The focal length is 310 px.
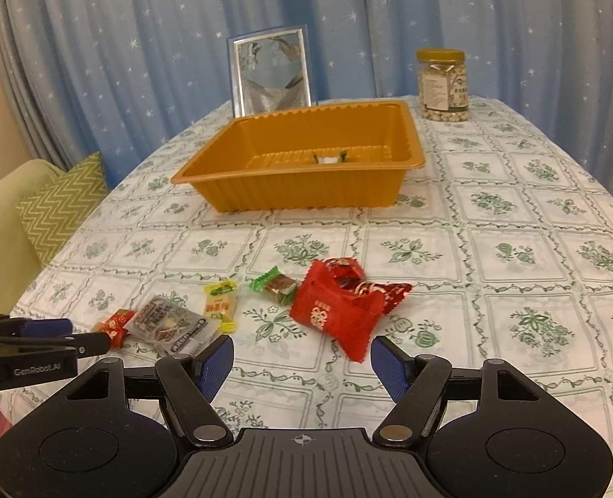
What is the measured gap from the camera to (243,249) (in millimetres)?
313

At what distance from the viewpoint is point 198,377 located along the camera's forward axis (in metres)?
0.089

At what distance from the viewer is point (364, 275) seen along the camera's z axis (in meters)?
0.248

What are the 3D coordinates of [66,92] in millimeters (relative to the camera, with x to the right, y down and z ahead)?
(-1000, -675, 924)

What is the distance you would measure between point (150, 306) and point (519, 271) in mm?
311

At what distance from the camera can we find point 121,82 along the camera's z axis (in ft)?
2.897

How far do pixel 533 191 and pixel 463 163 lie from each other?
106 mm

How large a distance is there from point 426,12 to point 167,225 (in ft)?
2.674

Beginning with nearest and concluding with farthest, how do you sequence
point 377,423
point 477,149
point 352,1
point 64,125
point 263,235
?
point 377,423 → point 263,235 → point 477,149 → point 352,1 → point 64,125

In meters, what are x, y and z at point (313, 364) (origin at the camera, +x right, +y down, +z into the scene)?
(0.004, 0.076, 0.200)

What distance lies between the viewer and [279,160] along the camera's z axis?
1.527ft

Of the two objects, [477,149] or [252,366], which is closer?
[252,366]

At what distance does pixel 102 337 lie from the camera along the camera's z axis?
205mm

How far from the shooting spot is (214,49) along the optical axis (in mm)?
766

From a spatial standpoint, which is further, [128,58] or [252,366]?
[128,58]

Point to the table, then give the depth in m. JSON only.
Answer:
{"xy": [515, 210], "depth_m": 0.291}

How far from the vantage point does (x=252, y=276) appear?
278 millimetres

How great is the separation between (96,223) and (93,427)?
505 mm
